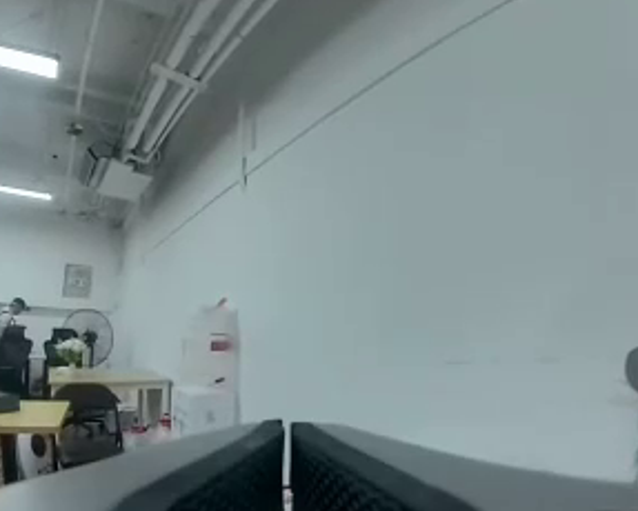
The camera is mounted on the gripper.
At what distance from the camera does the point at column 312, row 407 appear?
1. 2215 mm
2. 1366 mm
2.
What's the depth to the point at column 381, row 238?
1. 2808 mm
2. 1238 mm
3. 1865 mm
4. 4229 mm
2.
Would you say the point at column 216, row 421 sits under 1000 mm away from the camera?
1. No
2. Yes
1.
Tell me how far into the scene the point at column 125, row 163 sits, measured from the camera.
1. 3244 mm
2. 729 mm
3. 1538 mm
1.
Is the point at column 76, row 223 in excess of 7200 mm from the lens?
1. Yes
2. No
2.
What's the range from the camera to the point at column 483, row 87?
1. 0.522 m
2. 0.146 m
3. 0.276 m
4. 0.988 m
4.
